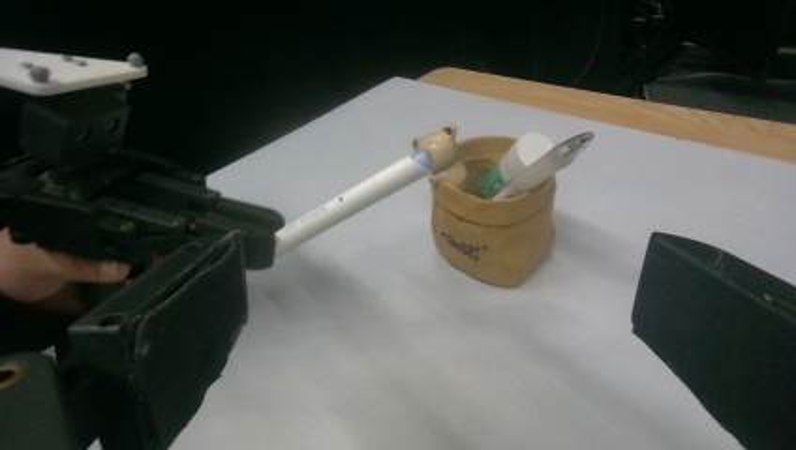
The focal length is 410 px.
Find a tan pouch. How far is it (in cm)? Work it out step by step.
Location: (492, 233)
Edges: (432, 211), (551, 211)
Size in pixels = 551 - 432 = 119 px
Physical size ≈ 7.4 cm
Distance = focal length × physical size / size in pixels = 410 × 7.4 / 119 = 25.5 cm
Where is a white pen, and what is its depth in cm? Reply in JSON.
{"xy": [556, 158], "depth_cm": 19.8}
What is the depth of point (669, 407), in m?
0.199
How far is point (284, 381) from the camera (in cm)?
25.7
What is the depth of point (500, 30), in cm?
144.5
